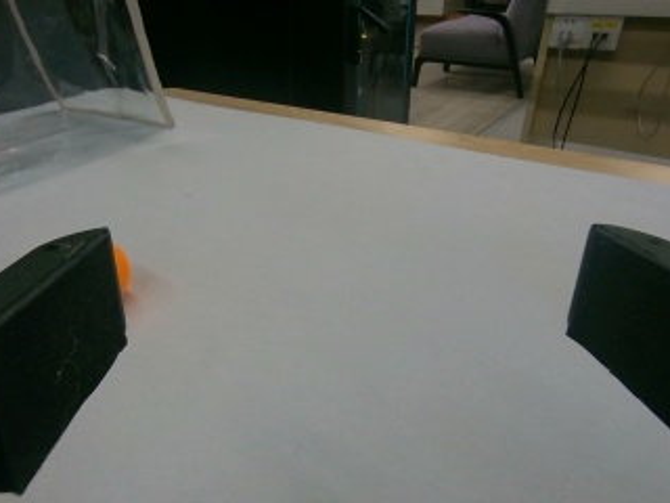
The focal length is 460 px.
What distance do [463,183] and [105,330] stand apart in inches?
13.06

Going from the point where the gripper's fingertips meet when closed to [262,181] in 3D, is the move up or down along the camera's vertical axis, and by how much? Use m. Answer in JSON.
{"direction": "up", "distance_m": 0.066}

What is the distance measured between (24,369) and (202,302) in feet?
0.626

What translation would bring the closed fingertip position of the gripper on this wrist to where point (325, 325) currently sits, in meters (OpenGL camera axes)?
(-0.008, -0.031, -0.118)

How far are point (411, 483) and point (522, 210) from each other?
226 mm

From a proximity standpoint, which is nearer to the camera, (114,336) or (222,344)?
(114,336)

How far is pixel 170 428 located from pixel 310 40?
155.7 cm

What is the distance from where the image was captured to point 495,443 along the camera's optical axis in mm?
173

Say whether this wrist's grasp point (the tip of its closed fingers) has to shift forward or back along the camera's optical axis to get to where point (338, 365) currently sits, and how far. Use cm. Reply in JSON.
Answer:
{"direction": "forward", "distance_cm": 9.5}

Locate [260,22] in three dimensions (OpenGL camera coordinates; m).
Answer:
(-0.229, 0.700, -1.374)

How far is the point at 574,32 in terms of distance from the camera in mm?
1350

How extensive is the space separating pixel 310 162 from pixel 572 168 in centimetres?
22.2

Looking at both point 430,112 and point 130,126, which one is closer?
point 130,126

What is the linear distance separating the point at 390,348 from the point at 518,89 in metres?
3.319

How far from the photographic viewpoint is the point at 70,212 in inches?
13.48

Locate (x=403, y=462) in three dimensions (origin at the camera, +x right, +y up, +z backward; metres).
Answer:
(0.025, -0.077, -0.168)

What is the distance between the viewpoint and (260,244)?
29.7 centimetres

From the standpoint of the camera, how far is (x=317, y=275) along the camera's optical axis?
266 millimetres

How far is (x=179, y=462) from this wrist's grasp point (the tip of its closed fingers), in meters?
0.110

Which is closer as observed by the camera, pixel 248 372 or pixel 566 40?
pixel 248 372

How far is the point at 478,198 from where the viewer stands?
347mm

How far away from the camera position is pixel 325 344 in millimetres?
219

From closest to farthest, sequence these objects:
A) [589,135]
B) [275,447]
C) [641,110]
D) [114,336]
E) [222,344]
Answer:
[114,336]
[275,447]
[222,344]
[641,110]
[589,135]

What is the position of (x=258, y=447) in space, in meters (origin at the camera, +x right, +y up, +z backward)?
(-0.029, -0.075, -0.173)

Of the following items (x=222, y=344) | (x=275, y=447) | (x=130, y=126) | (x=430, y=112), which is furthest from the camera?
(x=430, y=112)

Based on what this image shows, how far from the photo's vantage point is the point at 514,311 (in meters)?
0.237

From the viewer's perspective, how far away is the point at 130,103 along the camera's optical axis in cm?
51.7
